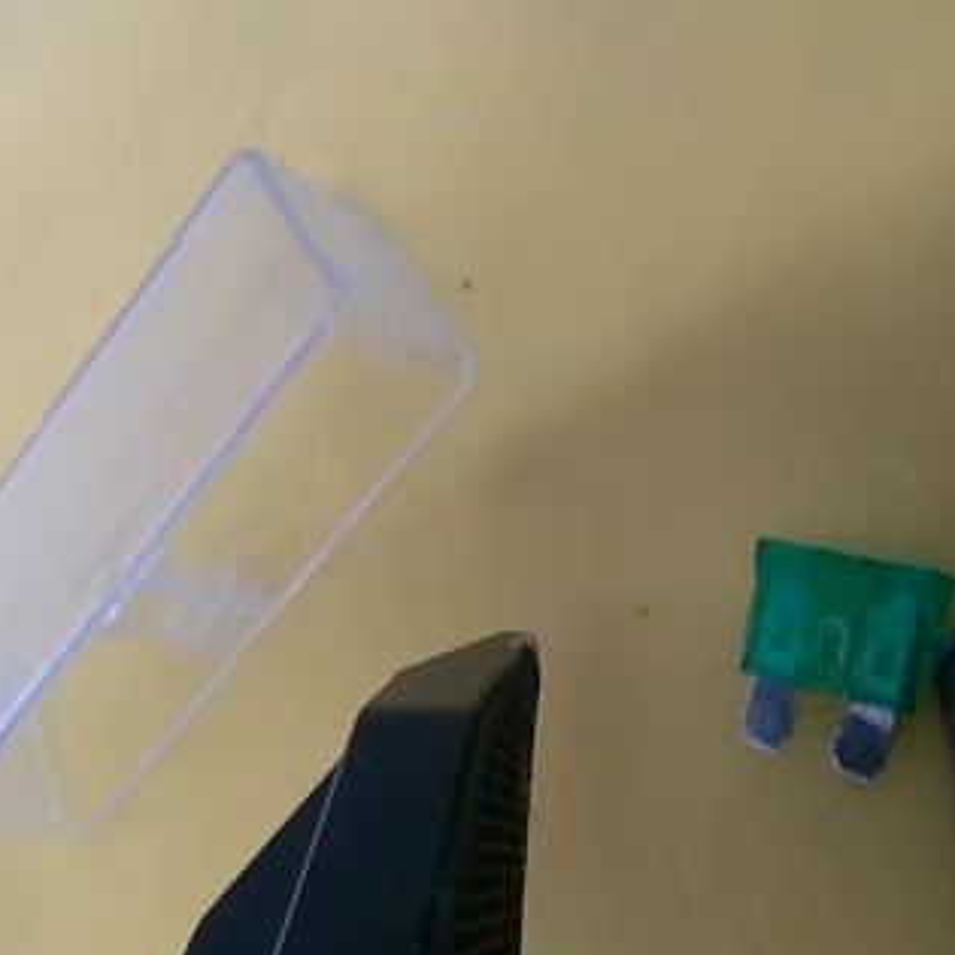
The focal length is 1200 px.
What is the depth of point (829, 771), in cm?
10.3
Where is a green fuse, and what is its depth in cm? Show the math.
Position in the image: (850, 626)
Edge pixels: (747, 646), (923, 679)
Size in the image = sqrt((923 - 747)^2 + (679 - 646)^2) = 179 px
Actual size: about 1.5 cm
Distance = focal length * actual size / size in the image = 1200 * 1.5 / 179 = 10.1 cm
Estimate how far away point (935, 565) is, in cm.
10.3
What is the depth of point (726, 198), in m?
0.128
